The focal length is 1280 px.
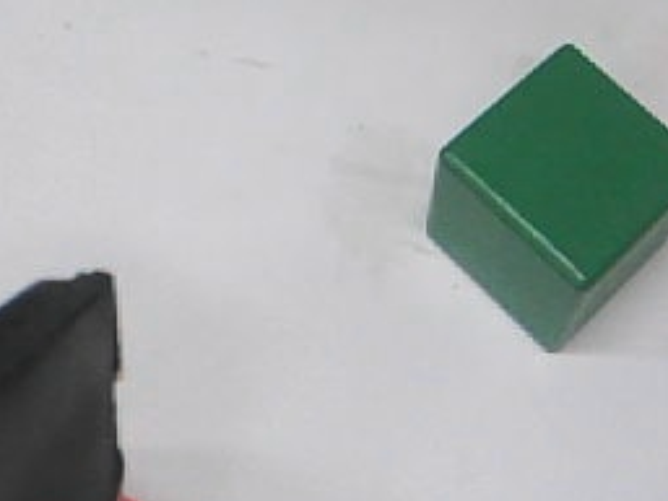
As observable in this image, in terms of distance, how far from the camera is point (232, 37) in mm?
364

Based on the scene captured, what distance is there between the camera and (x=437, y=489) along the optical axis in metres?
0.320

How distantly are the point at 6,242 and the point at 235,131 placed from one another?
0.064 meters

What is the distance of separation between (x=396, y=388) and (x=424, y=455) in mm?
18

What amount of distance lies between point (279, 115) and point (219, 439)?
0.088 m

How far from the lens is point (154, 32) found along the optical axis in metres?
0.364

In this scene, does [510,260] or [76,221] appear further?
[76,221]

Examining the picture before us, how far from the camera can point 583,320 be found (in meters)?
0.323

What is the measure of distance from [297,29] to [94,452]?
263 millimetres

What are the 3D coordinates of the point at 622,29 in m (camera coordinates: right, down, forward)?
(0.084, -0.064, 0.366)

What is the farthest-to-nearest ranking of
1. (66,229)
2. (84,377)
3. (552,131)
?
(66,229)
(552,131)
(84,377)

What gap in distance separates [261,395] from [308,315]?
2.3 centimetres

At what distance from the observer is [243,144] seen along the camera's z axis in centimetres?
35.2

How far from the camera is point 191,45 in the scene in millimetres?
363

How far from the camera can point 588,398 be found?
32.9 cm

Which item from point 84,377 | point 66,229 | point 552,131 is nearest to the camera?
point 84,377

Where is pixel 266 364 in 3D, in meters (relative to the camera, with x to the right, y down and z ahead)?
(-0.016, 0.028, 0.330)

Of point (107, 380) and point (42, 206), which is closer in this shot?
point (107, 380)

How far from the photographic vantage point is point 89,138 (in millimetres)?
352

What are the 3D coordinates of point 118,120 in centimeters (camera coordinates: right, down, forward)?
(-5.8, -3.5, 35.4)

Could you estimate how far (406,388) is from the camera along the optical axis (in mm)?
328

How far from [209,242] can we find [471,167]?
3.10 inches
